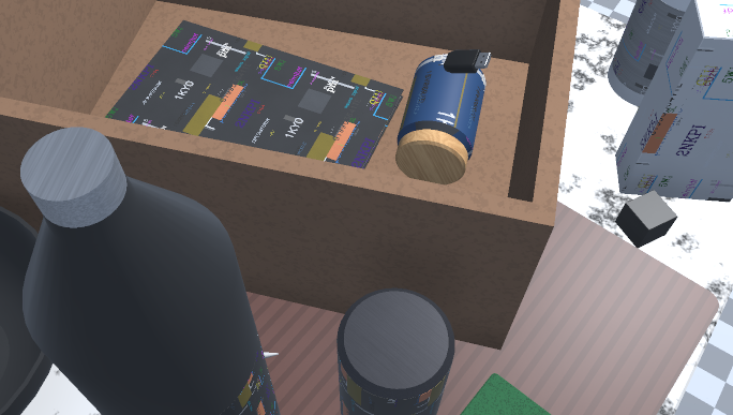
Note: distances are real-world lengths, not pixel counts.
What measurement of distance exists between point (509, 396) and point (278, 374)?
16.1 centimetres

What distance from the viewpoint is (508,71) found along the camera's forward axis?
67.7 cm

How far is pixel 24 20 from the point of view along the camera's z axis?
525mm

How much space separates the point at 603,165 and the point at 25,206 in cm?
46.4

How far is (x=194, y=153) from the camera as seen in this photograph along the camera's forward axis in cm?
41.1

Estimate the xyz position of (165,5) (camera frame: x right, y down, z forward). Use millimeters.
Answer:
(-202, -203, 722)

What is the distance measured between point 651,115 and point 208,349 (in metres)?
0.397

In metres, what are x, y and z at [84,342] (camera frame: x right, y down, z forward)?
(-0.105, 0.050, 0.266)

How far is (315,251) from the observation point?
0.473 metres

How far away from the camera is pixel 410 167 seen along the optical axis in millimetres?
586

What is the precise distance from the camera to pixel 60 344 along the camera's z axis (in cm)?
27.0

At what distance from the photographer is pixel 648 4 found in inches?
23.21

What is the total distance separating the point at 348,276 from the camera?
490 mm

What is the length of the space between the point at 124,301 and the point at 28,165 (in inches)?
2.33

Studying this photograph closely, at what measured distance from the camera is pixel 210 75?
65.7 cm

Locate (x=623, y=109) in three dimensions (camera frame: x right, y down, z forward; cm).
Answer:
(23.0, -8.7, 65.9)
